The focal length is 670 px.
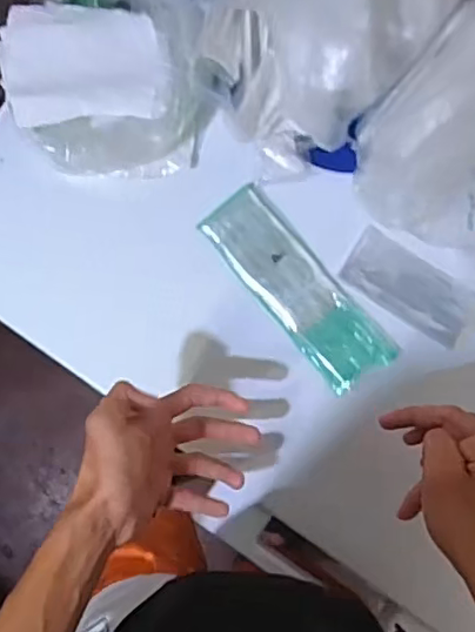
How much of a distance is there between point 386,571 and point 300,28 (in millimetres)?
464

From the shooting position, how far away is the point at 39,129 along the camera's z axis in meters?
0.576

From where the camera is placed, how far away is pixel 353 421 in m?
0.587

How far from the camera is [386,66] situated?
0.559 metres

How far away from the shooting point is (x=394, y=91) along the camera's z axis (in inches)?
22.31

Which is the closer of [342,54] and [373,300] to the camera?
[342,54]

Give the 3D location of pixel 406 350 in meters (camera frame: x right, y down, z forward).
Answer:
(0.147, 0.033, 0.586)

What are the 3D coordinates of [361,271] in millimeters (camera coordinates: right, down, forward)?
(108, -36, 591)

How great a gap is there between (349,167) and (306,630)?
1.223 ft

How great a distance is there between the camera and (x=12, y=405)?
4.855 feet

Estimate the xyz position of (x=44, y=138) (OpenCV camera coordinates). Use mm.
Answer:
(-164, -148, 579)

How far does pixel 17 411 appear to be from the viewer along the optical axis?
1.481 m

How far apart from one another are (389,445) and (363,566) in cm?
11.5

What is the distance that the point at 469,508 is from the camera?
428 mm

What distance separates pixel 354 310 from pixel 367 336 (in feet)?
0.083

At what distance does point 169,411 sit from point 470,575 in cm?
24.5

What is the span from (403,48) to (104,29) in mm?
243

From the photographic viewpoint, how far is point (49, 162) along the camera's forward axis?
23.65 inches

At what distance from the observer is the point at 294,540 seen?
1.930 ft
